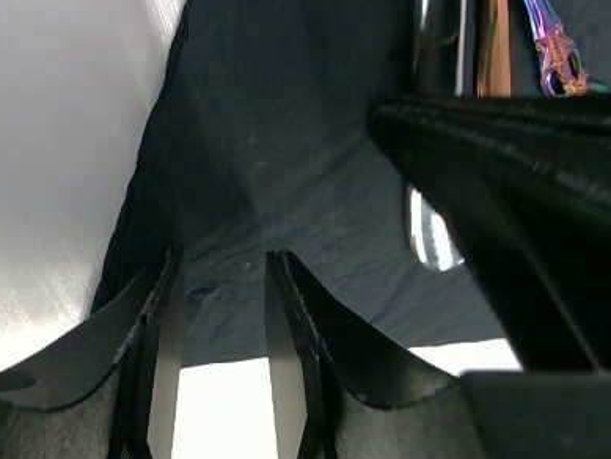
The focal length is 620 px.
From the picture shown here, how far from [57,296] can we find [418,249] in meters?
0.107

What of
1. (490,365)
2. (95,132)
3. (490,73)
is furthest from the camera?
(490,365)

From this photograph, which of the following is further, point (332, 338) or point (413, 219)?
point (413, 219)

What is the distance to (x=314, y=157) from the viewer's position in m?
0.156

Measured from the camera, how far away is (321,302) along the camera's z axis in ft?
0.364

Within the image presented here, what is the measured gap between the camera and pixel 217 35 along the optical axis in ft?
0.409

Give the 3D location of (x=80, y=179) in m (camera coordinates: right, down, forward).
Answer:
(-0.048, -0.010, 0.126)

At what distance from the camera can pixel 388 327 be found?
21.4cm

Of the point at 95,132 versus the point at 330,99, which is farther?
the point at 330,99

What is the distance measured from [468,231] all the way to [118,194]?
0.081 m

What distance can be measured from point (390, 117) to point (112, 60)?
0.069 metres

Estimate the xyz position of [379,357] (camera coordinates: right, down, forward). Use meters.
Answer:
(0.010, 0.017, 0.087)

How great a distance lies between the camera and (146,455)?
90 mm

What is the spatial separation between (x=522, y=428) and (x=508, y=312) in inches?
4.61

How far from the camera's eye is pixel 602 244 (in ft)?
0.346

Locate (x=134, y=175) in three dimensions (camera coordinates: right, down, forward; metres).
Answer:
(-0.038, -0.012, 0.132)

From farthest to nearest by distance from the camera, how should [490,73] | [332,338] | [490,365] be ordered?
[490,365], [490,73], [332,338]

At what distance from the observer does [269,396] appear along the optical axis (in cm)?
20.1

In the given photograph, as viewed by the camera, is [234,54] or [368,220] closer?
[234,54]

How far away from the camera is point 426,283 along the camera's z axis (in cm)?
21.2

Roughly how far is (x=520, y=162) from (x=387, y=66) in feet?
0.158

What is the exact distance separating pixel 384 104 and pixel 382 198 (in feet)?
0.099

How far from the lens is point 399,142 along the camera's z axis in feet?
0.493
